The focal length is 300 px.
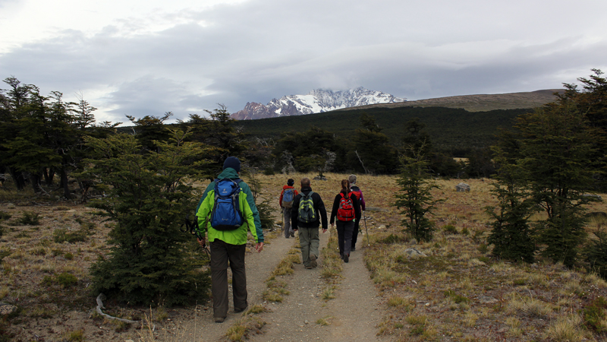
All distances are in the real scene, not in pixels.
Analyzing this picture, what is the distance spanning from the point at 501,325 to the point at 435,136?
7748 cm

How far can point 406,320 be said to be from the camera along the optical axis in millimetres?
4457

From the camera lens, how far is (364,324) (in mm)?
4613

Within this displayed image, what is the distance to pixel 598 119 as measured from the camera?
50.6ft

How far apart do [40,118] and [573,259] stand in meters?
18.6

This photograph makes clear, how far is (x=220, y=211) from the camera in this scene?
13.7 feet

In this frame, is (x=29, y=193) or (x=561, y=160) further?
(x=29, y=193)

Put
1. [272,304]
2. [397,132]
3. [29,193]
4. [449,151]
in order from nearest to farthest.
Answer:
1. [272,304]
2. [29,193]
3. [449,151]
4. [397,132]

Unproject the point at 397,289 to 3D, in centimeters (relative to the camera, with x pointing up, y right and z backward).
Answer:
(-228, 183, -580)

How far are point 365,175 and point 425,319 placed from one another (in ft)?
102

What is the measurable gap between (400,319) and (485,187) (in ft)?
81.3

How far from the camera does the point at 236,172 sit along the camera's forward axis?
14.8 feet

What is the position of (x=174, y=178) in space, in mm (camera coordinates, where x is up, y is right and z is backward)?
(-115, -2046, -4770)

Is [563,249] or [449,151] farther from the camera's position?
[449,151]

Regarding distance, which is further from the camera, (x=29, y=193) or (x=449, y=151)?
(x=449, y=151)

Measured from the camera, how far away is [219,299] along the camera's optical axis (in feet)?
14.6

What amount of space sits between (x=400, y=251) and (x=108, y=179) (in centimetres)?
699

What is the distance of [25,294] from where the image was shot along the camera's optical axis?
4.36m

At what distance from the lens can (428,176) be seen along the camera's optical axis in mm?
8555

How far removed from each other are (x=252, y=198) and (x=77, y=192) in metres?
15.5

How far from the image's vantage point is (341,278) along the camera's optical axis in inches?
264

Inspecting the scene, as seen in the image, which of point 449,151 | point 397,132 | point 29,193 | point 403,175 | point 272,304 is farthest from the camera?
point 397,132

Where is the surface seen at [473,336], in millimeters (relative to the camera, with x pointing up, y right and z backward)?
(-2099, 2167, -3814)
